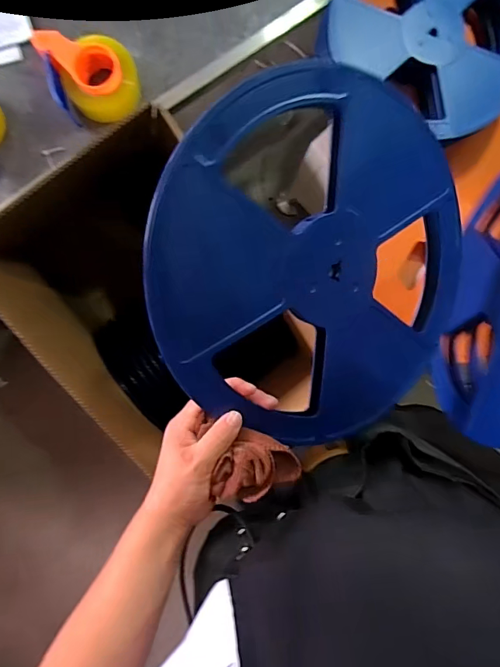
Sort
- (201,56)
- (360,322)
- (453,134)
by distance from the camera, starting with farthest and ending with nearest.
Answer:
1. (201,56)
2. (453,134)
3. (360,322)

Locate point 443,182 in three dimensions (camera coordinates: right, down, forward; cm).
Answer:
(18.6, -14.5, 42.1)

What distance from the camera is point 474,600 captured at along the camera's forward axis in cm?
21.7

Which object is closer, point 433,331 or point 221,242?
point 221,242

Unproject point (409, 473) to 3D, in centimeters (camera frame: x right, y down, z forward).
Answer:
(15.1, 13.3, 41.7)

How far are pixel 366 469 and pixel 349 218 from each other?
22.7 cm

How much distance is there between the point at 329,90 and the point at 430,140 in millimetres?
117

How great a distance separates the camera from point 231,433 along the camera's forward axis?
37.2cm

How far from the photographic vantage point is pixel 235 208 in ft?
1.12

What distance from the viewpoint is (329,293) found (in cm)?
39.2

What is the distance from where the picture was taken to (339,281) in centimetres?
39.6

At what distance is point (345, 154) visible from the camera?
0.37m

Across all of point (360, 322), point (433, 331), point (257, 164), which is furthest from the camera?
point (257, 164)

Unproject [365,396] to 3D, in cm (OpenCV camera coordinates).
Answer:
(11.3, 6.1, 42.9)

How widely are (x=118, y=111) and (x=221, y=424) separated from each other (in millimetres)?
639

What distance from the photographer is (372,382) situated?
1.406 ft

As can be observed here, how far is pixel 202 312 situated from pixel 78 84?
0.59 m

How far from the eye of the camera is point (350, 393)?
422 mm

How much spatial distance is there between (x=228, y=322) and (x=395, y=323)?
0.18 metres

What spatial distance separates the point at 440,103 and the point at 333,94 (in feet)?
1.42

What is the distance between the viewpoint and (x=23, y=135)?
0.76m

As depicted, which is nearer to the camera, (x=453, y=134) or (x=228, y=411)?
(x=228, y=411)

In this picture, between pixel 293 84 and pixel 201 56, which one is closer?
pixel 293 84
